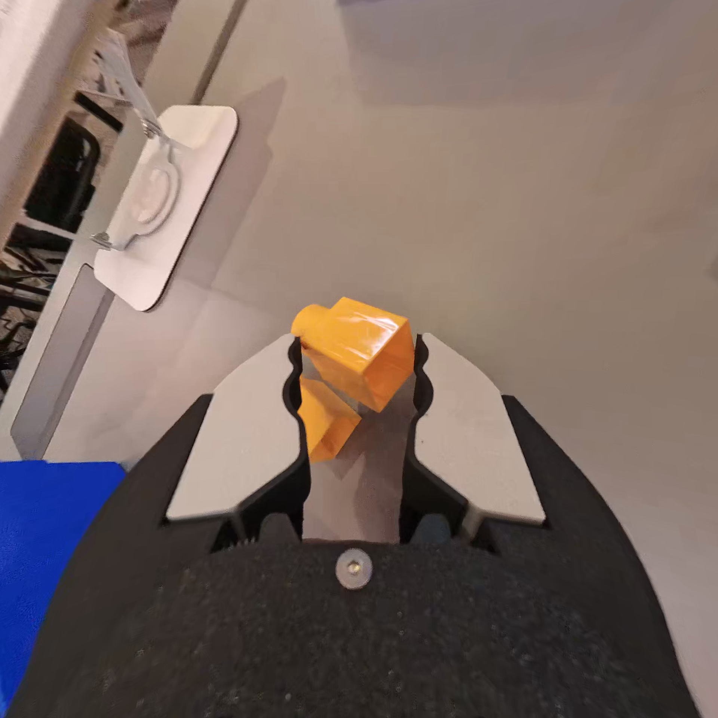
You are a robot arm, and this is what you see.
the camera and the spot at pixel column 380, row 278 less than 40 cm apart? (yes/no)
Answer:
Yes.
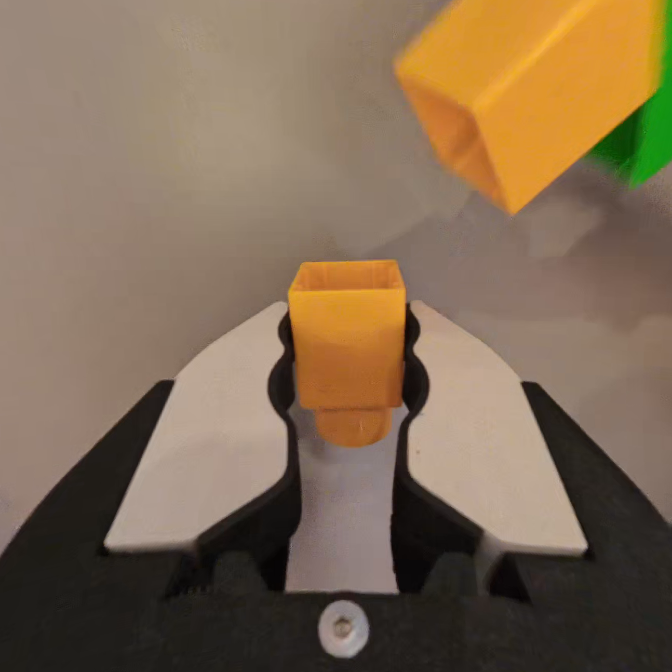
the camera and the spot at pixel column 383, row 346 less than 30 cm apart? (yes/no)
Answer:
Yes.
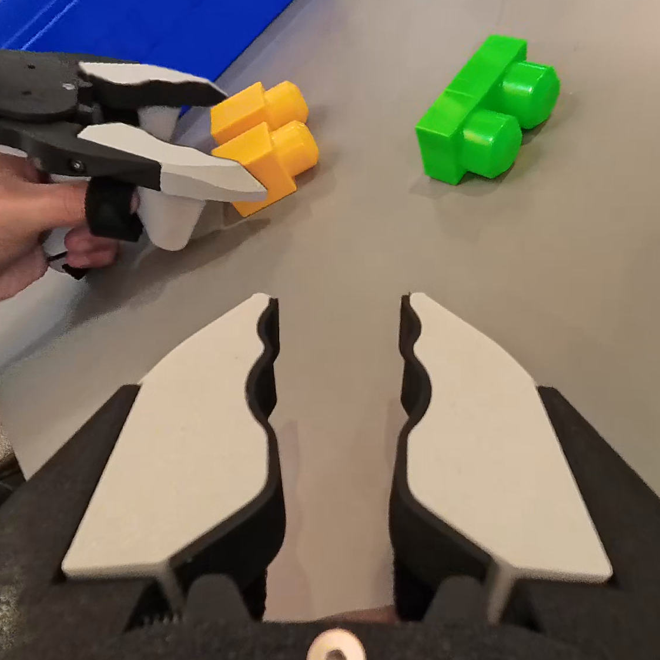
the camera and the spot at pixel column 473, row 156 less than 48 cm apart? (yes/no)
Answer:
Yes.
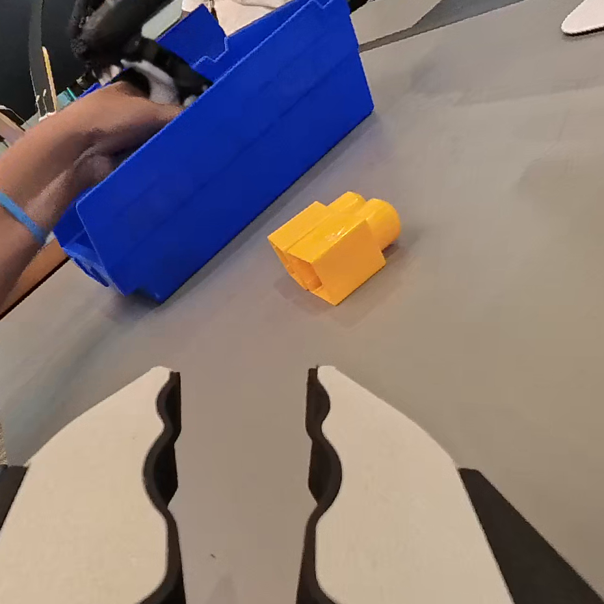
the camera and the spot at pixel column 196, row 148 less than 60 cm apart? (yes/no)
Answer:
Yes.
